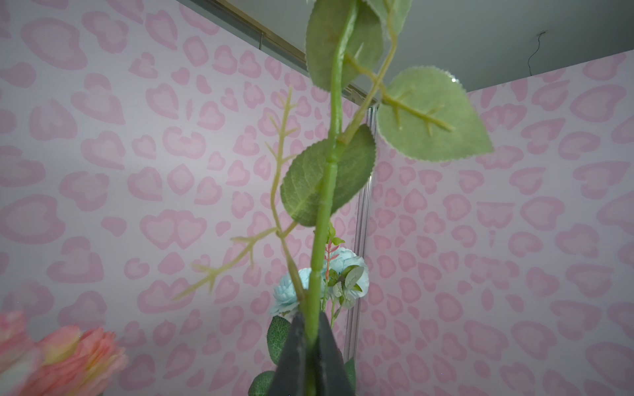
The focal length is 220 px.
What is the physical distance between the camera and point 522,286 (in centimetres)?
50.5

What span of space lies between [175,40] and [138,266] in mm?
430

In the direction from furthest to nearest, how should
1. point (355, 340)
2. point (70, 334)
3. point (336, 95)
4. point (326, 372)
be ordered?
1. point (355, 340)
2. point (70, 334)
3. point (336, 95)
4. point (326, 372)

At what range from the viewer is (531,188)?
50.8 centimetres

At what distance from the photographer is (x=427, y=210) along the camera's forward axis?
2.203 ft

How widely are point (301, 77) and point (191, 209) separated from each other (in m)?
0.46

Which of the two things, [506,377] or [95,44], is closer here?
[95,44]

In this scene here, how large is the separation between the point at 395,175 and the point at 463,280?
1.137 ft

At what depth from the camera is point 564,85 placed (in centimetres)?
48.5

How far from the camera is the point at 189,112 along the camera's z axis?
0.48 meters

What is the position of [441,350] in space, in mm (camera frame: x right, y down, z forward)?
(365, 398, 613)

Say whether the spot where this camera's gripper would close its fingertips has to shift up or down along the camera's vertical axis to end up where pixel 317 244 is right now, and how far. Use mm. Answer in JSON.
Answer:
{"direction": "up", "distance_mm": 34}

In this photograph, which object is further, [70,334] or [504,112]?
[504,112]

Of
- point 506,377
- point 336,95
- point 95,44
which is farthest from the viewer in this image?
point 506,377

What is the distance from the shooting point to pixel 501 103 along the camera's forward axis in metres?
0.56

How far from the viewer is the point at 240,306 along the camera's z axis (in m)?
0.56

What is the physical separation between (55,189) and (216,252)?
0.28 meters

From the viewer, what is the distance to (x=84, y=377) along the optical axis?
0.14 meters

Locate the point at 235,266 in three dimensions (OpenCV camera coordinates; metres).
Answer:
(-0.185, 0.160, 0.548)

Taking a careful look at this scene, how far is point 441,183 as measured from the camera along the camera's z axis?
0.65 metres

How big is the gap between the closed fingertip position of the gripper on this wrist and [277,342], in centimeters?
18.1

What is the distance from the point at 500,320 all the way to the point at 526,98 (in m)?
0.50

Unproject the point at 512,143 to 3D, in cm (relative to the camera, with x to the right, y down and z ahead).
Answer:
(49.5, -12.4, 53.9)

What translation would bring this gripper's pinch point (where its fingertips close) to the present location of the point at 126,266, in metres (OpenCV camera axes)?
(-0.344, 0.071, 0.319)

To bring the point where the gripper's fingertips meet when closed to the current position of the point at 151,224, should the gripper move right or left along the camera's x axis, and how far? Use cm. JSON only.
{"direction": "left", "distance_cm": 31.5}

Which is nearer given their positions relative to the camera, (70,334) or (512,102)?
(70,334)

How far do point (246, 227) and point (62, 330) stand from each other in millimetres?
418
